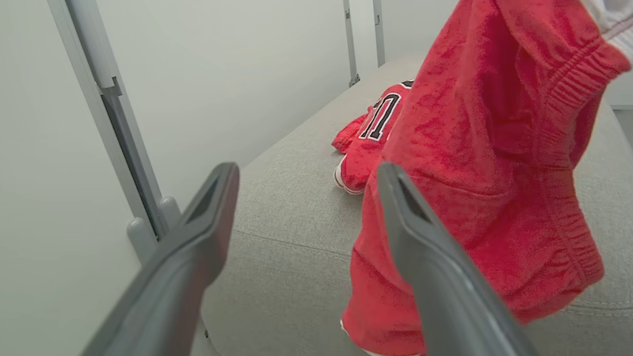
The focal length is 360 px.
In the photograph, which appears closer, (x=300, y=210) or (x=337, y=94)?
(x=300, y=210)

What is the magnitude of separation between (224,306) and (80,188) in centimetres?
33.1

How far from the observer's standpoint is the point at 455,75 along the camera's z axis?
0.638ft

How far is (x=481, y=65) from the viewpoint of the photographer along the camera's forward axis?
17.3cm

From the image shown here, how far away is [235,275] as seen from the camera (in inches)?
17.45

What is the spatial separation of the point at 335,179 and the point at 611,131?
38.9cm

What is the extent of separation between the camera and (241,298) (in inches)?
17.62

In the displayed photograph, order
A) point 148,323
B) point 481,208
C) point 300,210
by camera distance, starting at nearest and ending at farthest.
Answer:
1. point 148,323
2. point 481,208
3. point 300,210

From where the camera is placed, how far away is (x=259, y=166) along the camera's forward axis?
0.55 meters

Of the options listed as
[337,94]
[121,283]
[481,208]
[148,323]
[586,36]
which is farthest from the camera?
[337,94]

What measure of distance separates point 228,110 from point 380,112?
0.58 m

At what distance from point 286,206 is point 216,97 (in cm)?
49.7

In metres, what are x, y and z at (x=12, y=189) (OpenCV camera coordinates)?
(-0.433, 0.017, 0.507)

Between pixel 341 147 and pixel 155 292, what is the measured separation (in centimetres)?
43.8

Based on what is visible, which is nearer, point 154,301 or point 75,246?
point 154,301

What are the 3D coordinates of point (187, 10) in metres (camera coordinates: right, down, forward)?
(-0.270, -0.353, 0.730)

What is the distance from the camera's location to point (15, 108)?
495 millimetres

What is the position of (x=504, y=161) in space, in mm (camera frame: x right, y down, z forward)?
(101, -9, 192)

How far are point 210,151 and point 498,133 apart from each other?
2.445 feet

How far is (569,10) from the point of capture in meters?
0.14

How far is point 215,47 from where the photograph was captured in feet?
2.68

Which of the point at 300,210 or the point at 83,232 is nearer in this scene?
the point at 300,210

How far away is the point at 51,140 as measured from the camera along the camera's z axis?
543 mm
